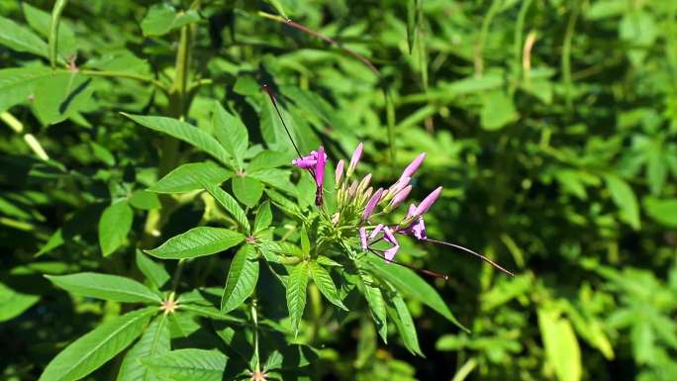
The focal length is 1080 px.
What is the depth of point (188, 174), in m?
0.568
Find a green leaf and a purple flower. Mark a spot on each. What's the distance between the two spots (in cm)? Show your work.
Green leaf: pixel (105, 287), depth ≈ 60.8 cm
Purple flower: pixel (320, 174), depth ≈ 52.6 cm
Difference across the image ≈ 13.7 cm
Depth difference = 60.8 - 52.6 = 8.2 cm
Total distance = √(difference across the image² + depth difference²) = √(13.7² + 8.2²) = 16.0 cm
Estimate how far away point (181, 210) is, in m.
0.699
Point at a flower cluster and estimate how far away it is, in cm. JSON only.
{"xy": [371, 200], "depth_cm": 52.0}
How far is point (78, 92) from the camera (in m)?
0.644
